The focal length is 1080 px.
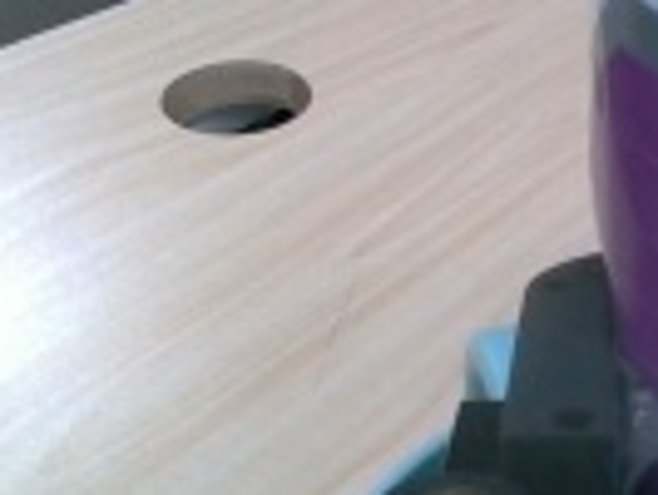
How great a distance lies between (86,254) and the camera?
0.32m

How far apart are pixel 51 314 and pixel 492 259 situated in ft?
0.38

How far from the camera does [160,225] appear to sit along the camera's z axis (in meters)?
0.33

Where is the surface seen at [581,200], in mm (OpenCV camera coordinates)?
(79, -15, 330)

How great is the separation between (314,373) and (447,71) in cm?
15.7

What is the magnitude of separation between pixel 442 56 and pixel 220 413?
0.606ft

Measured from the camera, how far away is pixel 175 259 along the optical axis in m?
0.32

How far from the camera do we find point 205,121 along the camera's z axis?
38.7cm

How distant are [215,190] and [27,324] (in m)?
0.07

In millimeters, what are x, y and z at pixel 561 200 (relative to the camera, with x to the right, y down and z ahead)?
(72, -15, 331)

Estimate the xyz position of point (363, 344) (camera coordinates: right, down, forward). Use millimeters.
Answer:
(10, 25, 287)

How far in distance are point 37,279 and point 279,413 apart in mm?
84

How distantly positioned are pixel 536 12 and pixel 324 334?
201 millimetres

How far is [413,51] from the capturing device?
1.340 ft

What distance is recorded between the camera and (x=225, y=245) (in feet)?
1.06

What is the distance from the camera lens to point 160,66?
1.327ft

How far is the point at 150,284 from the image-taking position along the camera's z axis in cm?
31.1

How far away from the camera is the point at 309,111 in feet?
1.24
